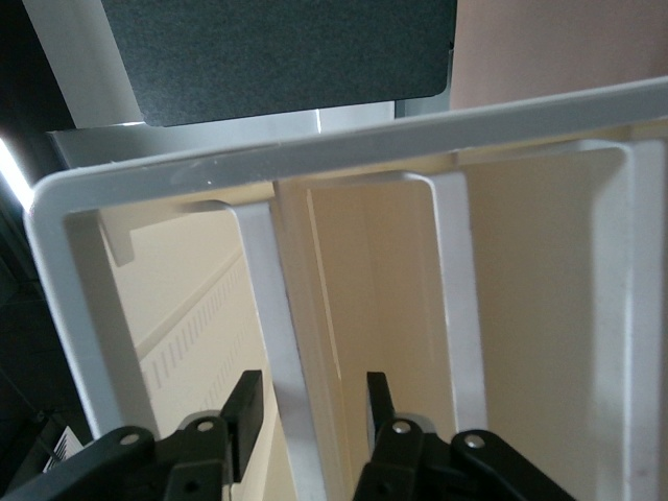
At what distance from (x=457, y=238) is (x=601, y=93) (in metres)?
0.06

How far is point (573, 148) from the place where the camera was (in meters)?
0.14

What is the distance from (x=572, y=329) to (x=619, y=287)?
39mm

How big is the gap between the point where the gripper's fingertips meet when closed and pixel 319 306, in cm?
4.1

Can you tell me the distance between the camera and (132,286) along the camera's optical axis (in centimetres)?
16.4

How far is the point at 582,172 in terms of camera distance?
160 millimetres

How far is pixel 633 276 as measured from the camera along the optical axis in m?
0.15

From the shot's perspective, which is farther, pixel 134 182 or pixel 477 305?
pixel 477 305

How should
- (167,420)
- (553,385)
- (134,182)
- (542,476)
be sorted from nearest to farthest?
(542,476) < (134,182) < (167,420) < (553,385)

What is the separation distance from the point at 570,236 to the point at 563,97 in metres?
0.07

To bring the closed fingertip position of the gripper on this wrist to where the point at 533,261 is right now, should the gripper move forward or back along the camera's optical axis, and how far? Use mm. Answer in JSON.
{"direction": "forward", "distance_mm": 28}

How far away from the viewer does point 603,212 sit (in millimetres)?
156

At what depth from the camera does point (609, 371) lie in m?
0.17

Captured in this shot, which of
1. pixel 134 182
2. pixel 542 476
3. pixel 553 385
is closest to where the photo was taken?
pixel 542 476

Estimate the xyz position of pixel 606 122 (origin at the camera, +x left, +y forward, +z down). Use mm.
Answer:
(-88, 131, -43)

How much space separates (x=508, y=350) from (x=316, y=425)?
0.11 meters

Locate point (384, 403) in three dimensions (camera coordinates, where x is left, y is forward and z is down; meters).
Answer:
(-0.016, 0.135, 0.049)

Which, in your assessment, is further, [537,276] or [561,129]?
[537,276]

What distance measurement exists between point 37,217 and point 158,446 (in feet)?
0.26

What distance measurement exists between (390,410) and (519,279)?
106 mm

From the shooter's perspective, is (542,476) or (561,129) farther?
(561,129)

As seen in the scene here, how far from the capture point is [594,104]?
0.13 meters

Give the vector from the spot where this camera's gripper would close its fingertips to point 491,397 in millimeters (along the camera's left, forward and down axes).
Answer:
(-91, 47, 13)

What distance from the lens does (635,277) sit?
0.489 ft

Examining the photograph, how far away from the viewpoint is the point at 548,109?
129mm

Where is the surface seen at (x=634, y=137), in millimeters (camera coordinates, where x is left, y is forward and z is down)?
(-102, 138, -40)

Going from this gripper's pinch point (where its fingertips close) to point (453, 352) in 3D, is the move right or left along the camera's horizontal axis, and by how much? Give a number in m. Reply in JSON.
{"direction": "right", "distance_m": 0.055}
